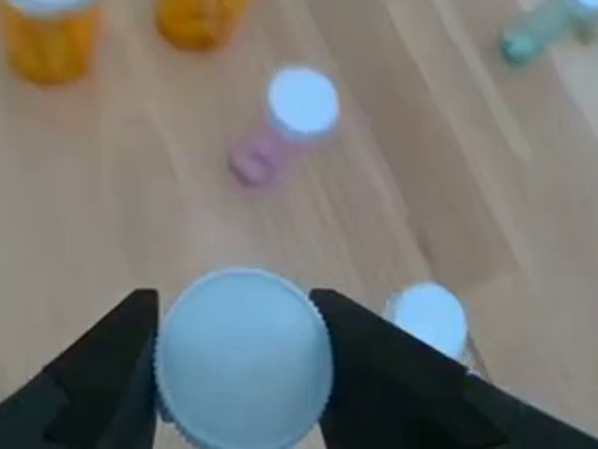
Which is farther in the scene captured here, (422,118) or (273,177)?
(422,118)

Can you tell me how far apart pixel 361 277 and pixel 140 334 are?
0.690ft

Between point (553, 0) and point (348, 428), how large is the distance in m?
0.351

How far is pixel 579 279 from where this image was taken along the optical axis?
1.253 feet

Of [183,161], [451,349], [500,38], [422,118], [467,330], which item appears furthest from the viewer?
[500,38]

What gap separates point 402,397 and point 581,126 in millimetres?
384

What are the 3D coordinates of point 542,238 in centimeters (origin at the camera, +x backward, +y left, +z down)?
(-38.1, -13.1, 0.7)

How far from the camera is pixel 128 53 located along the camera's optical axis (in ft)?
0.909

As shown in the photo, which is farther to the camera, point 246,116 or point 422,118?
point 422,118

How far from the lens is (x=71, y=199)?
250mm

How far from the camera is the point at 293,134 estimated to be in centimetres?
22.9

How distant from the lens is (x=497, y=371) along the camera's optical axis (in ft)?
1.140

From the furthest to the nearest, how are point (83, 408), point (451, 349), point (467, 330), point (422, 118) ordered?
1. point (422, 118)
2. point (467, 330)
3. point (451, 349)
4. point (83, 408)

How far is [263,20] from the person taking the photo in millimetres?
308

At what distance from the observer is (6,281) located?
23.2 cm

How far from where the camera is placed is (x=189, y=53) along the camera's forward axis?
11.35 inches

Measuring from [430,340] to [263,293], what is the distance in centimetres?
13.6

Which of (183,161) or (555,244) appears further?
(555,244)

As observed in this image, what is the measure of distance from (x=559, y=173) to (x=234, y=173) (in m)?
0.214

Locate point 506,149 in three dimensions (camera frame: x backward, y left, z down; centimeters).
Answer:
(-39.1, -11.7, -4.3)

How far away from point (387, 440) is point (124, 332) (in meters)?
0.035

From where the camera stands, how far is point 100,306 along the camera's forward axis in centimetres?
24.3

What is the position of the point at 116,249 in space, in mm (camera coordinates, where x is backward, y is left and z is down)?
(-251, 74, 11)
